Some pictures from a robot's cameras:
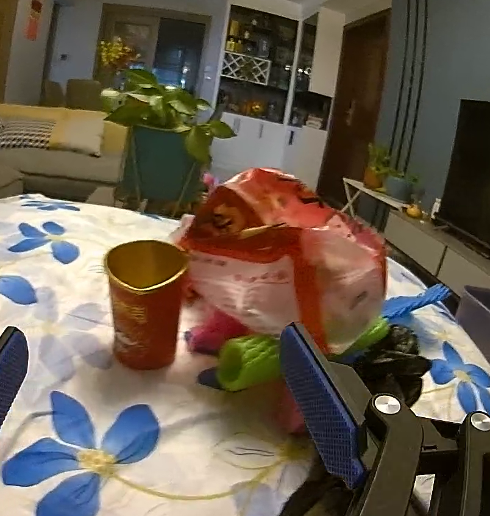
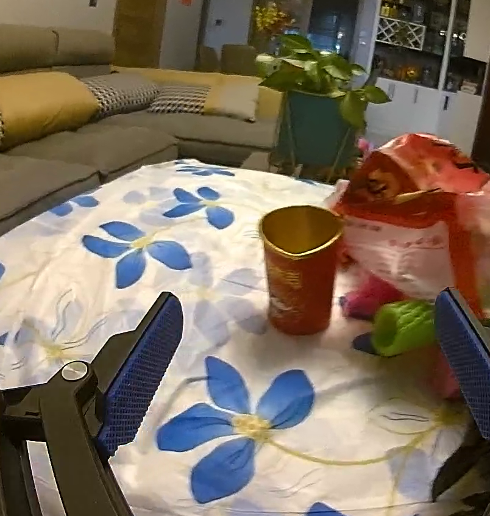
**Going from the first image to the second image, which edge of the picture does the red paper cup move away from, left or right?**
Left.

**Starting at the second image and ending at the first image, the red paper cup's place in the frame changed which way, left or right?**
Left.

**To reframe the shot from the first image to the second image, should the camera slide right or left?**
Left.

